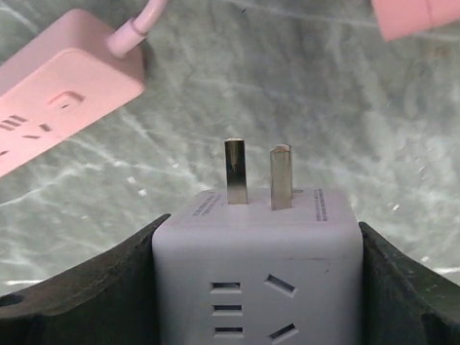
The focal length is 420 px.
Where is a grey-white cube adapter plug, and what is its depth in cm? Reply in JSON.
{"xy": [258, 249], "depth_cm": 10.6}
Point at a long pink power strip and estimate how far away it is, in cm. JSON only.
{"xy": [71, 77], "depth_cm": 19.9}
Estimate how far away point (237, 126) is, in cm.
23.1
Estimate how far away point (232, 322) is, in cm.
10.9
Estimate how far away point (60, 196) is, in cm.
29.5
